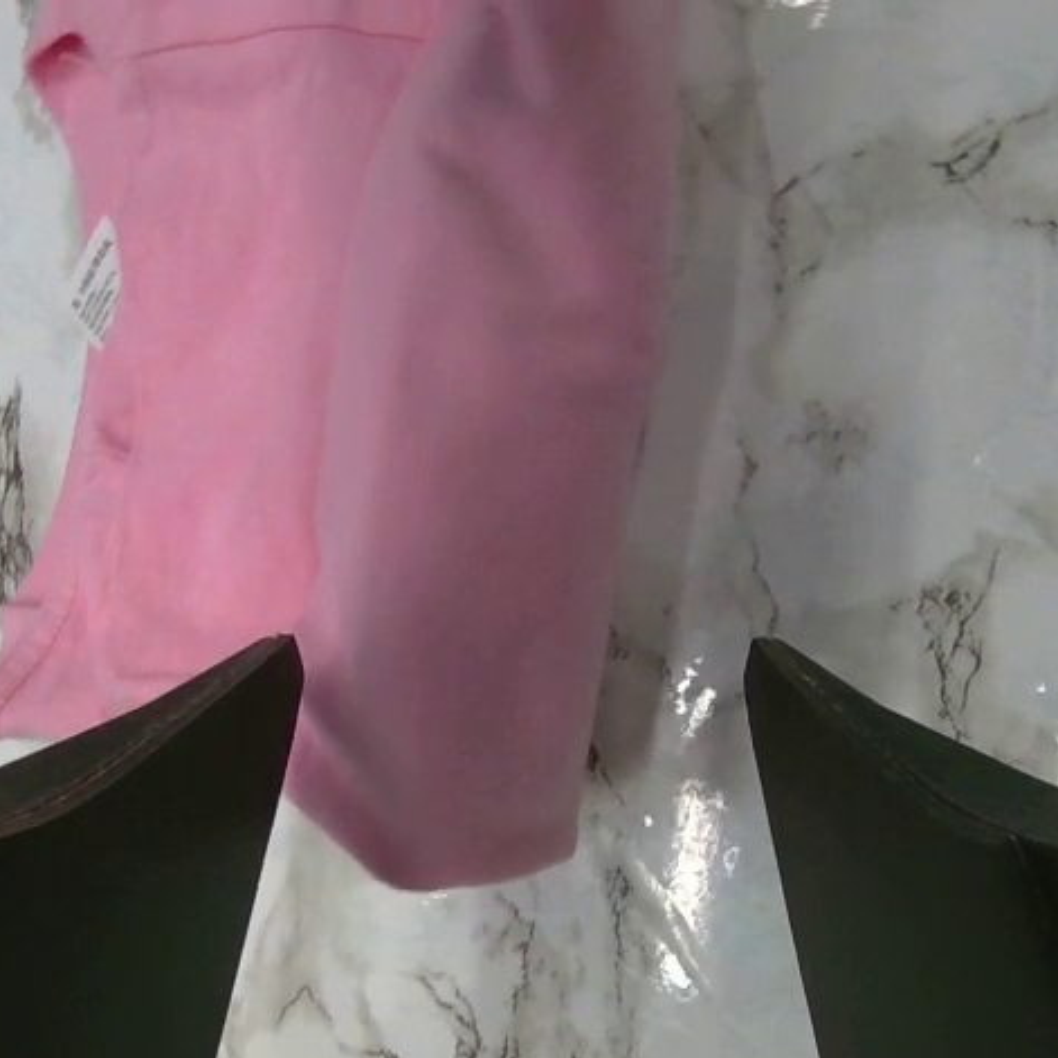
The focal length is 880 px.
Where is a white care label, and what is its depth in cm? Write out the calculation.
Location: (93, 293)
Edges: (94, 232), (94, 344)
Apparent span = 344 - 232 = 112 px
Physical span ≈ 3.2 cm
Depth = focal length · physical span / apparent span = 880 · 3.2 / 112 = 25.1 cm
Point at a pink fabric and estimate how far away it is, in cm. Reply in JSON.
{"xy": [371, 376], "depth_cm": 14.9}
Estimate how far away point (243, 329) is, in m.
0.221
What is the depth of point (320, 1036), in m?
0.231
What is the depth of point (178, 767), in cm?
10.2
